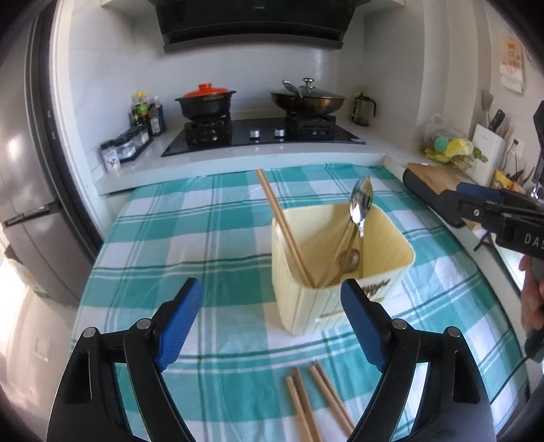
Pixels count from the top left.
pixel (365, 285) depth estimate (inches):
7.7
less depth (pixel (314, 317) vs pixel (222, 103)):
pixel (314, 317)
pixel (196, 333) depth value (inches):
10.3
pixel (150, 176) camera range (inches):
22.2
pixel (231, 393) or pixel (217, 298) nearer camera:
pixel (231, 393)
